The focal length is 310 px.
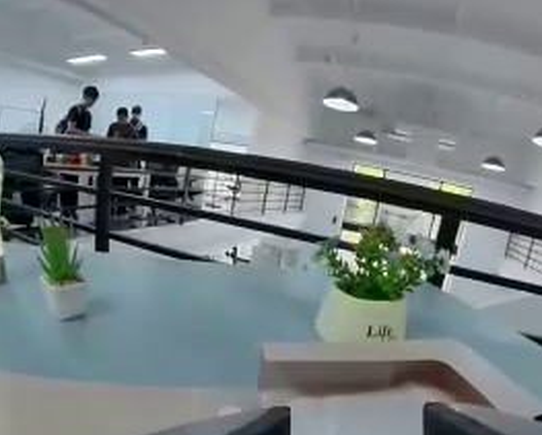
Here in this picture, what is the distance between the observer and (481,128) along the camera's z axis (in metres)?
4.96

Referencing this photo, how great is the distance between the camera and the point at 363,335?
0.36 metres

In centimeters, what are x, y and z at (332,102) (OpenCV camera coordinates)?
(79.6, -161.1, 417.7)

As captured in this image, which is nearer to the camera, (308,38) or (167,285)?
(167,285)

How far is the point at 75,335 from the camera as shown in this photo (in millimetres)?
331

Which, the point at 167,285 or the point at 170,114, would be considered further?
the point at 170,114

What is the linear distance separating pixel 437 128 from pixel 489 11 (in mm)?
2635

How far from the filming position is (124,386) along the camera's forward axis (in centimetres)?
26.1

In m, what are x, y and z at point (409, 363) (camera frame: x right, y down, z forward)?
(0.132, 0.145, 0.264)

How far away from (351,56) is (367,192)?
508.5cm

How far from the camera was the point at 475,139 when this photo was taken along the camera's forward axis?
5.14m

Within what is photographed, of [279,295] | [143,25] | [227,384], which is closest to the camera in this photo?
[227,384]

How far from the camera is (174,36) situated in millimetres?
3231

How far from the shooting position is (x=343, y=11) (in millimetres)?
4135

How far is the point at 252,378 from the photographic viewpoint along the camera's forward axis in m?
0.30

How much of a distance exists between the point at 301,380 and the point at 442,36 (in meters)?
5.04

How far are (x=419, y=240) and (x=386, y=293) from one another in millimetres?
81

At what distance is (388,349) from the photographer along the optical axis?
0.905ft

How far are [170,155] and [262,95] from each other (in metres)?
4.26

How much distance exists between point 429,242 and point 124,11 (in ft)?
10.99

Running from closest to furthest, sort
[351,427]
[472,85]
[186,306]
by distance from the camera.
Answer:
[351,427] < [186,306] < [472,85]

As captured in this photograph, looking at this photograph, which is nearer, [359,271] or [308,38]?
[359,271]

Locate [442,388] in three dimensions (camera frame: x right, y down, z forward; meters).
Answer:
(0.172, 0.179, 0.259)
